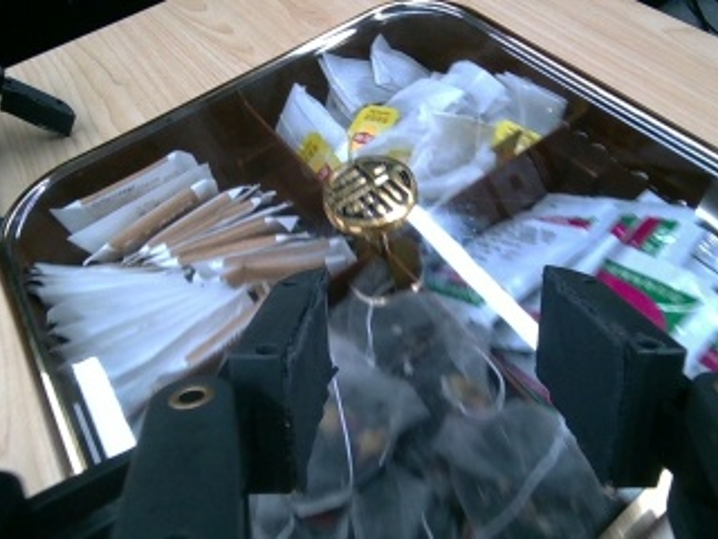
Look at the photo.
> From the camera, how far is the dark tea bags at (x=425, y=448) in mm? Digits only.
147
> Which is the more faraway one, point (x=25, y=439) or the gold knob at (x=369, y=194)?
point (x=25, y=439)
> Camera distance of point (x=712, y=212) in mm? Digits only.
188
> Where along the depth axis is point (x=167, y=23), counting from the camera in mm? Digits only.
415
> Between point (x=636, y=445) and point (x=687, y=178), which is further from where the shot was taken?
point (x=687, y=178)
